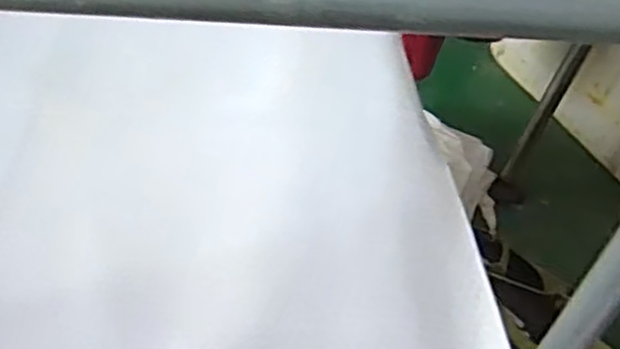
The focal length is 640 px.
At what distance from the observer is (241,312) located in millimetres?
262

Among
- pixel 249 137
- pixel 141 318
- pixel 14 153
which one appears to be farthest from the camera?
pixel 249 137

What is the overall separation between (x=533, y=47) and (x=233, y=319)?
143.4 cm

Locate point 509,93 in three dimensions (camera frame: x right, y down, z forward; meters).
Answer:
(0.448, -0.199, 1.627)

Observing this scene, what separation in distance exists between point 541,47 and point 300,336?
1.386 metres

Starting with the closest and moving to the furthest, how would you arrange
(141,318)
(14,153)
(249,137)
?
(141,318) < (14,153) < (249,137)

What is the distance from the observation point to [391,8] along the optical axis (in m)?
0.116

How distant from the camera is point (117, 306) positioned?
25.9 cm

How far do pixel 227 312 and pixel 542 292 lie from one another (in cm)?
91.2

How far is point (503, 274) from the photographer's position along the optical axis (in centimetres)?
110.7

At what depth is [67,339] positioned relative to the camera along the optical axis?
0.244 m

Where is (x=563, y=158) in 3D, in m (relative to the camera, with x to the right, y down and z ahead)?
(0.468, -0.040, 1.372)

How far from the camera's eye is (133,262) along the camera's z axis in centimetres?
27.8

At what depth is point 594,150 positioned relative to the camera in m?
1.392

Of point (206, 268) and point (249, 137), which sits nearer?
point (206, 268)

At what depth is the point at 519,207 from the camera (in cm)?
138.2

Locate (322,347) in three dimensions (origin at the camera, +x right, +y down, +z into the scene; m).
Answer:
(0.002, 0.063, 0.252)

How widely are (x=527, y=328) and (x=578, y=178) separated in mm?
411

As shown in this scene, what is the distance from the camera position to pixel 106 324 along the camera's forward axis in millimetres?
252

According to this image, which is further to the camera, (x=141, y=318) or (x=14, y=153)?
(x=14, y=153)

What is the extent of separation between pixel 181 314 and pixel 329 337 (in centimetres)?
5.8

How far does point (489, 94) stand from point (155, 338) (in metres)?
1.496
